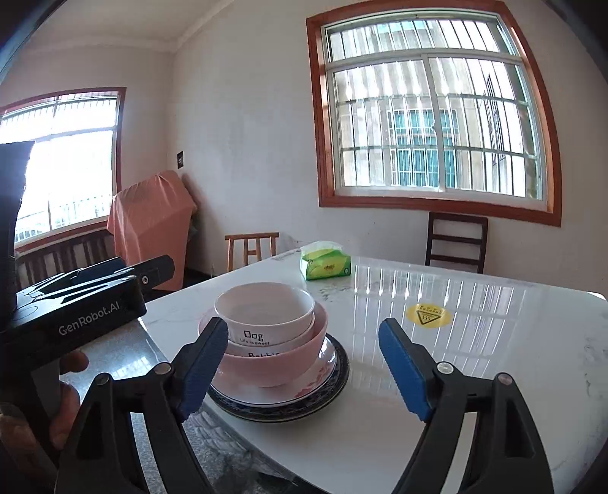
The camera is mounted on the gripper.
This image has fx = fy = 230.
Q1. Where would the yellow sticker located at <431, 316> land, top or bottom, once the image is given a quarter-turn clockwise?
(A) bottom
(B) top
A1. A

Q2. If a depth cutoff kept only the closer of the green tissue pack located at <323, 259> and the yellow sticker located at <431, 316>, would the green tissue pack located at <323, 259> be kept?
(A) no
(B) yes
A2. A

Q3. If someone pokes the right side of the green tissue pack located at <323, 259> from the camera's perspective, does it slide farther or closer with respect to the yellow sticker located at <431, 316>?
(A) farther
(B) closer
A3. A

